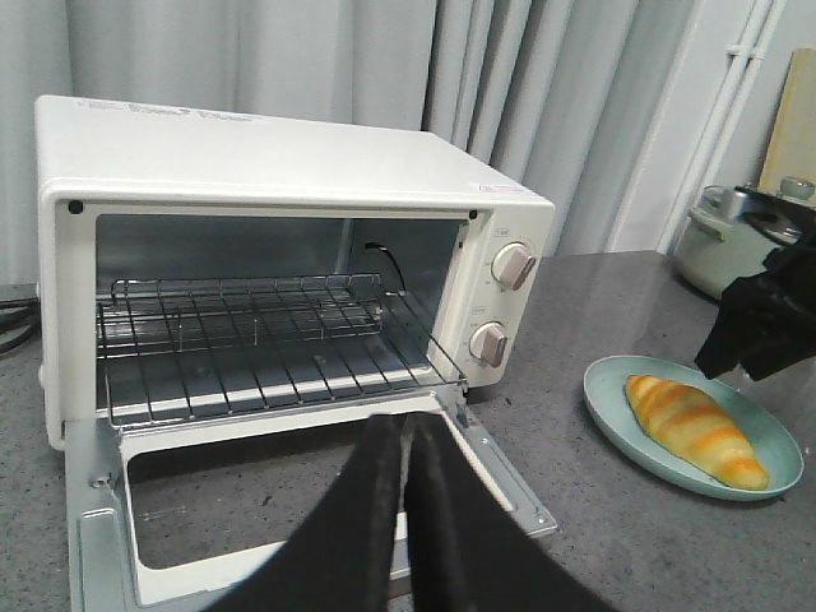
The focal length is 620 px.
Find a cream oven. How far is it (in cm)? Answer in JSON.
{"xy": [262, 283], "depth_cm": 62.0}
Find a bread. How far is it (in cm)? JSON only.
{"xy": [681, 417], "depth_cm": 56.5}
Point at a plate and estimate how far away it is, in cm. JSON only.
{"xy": [774, 446], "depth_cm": 58.6}
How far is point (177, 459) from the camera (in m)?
0.45
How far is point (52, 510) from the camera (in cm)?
39.0
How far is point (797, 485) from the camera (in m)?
0.55
